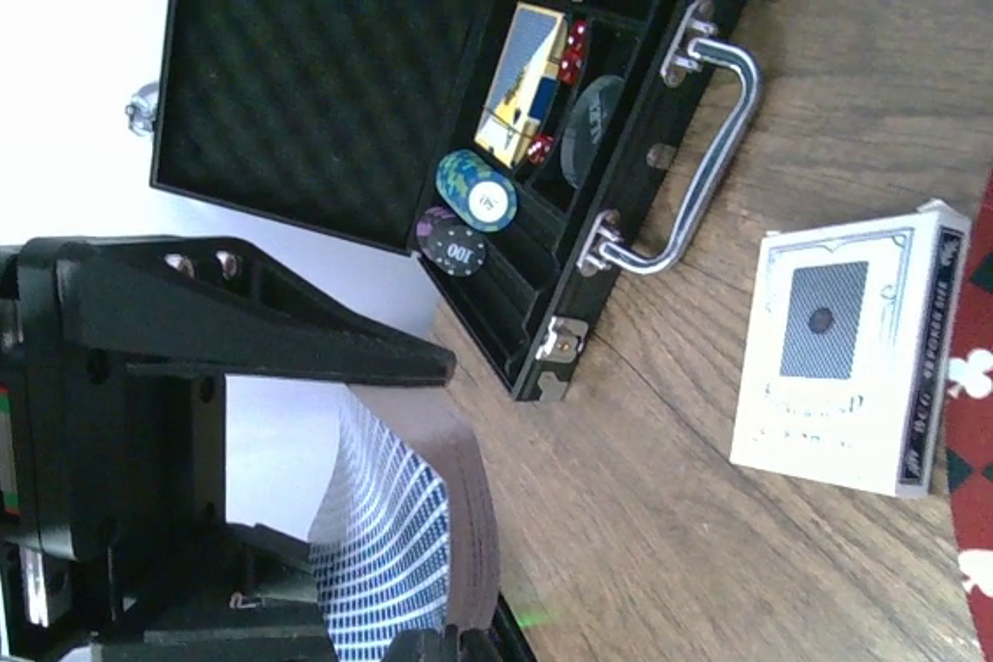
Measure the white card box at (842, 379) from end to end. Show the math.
Real size: about 8.7 cm
Endpoints: (827, 481), (867, 224)
Size in pixels = sqrt((867 - 827)^2 + (481 - 224)^2) = 260 px
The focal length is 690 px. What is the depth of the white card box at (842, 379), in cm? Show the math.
Distance = focal length * real size / size in pixels = 690 * 8.7 / 260 = 23.1 cm
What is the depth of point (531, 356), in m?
0.383
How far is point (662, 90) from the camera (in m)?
0.312
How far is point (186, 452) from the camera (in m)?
0.187
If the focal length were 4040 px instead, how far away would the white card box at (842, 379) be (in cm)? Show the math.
Distance = focal length * real size / size in pixels = 4040 * 8.7 / 260 = 135.2 cm
